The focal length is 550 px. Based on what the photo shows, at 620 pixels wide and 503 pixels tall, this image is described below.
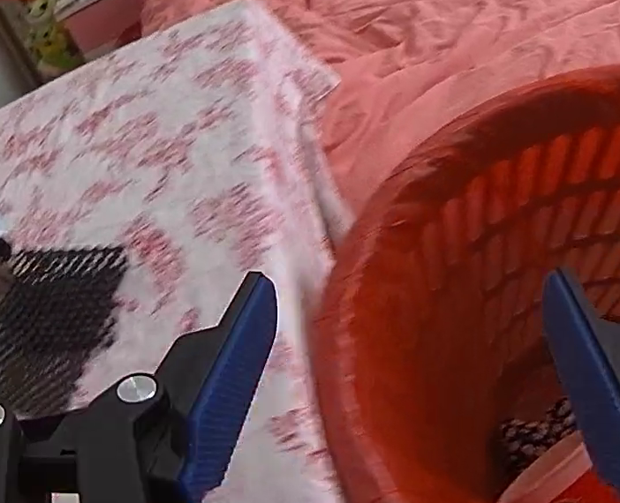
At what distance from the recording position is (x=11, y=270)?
29.6 cm

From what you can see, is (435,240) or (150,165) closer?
(435,240)

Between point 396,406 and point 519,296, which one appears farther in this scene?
point 519,296

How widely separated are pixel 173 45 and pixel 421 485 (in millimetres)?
398

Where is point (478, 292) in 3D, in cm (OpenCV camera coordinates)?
(10.3, 2.7, 32.7)

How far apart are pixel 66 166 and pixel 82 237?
0.301 feet

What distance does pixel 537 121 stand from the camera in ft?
0.88

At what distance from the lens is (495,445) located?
1.268ft

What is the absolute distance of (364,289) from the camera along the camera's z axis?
23.5 cm

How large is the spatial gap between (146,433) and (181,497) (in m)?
0.01

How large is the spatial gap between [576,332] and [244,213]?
0.20 m

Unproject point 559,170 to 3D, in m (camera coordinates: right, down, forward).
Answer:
(0.145, -0.044, 0.292)

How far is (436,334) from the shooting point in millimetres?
301

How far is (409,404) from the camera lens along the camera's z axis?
0.25 metres

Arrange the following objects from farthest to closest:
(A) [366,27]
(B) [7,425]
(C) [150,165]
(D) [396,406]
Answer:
(A) [366,27] > (C) [150,165] > (D) [396,406] > (B) [7,425]

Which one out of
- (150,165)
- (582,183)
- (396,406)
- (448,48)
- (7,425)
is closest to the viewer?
(7,425)

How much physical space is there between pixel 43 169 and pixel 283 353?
26.9 cm

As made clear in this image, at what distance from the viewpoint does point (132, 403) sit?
0.08 m

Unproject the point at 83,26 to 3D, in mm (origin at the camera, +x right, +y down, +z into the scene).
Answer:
(-902, -798, 1833)

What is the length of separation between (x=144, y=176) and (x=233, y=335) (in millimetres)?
248

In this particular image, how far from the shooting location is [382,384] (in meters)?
0.23

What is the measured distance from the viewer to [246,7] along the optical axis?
0.45 m

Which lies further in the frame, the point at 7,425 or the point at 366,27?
the point at 366,27
